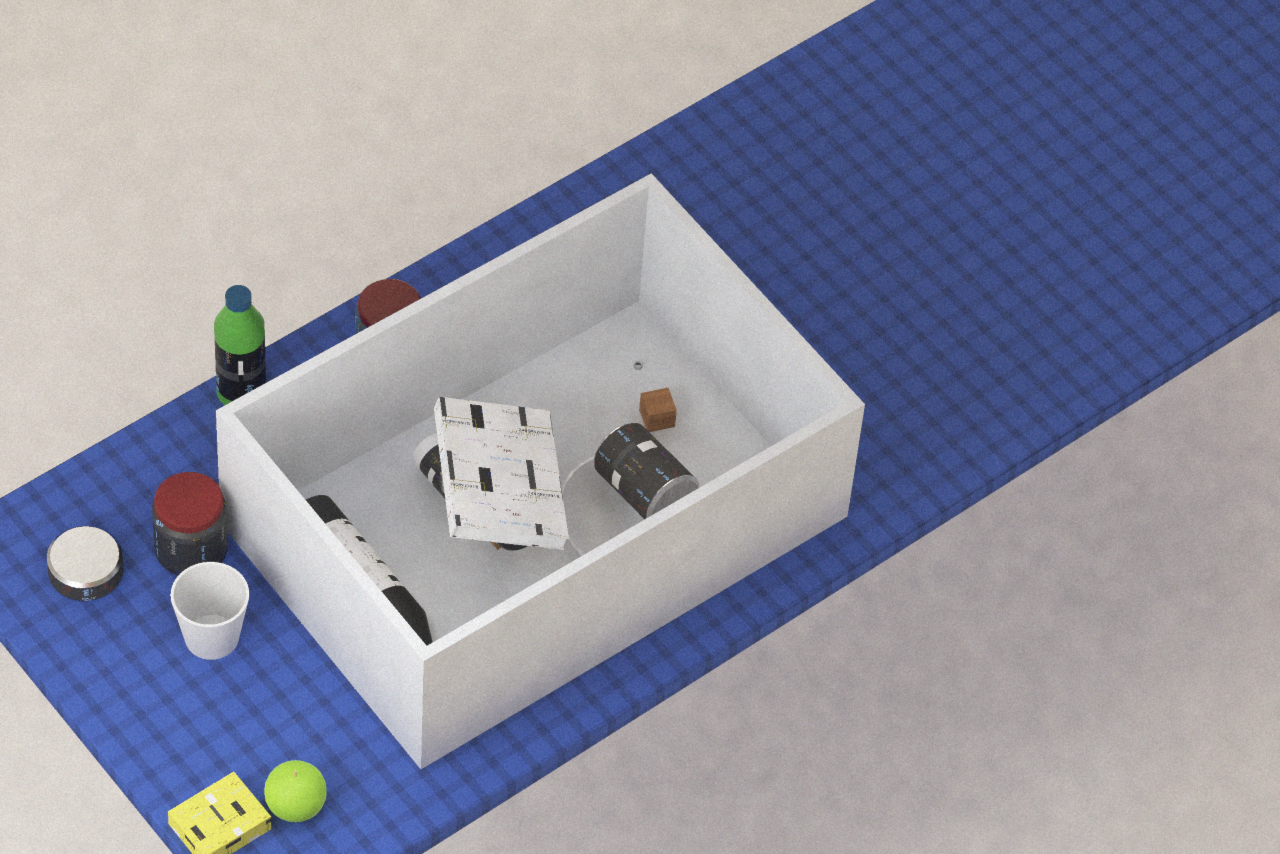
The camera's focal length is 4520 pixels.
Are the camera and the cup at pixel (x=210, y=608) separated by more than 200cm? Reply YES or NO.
YES
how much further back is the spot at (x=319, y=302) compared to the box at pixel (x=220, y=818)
About 122cm.
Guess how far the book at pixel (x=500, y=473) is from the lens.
Approximately 500cm.
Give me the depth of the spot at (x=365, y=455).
It's 523cm away.
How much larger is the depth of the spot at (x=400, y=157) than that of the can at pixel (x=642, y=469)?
Looks like 119cm.
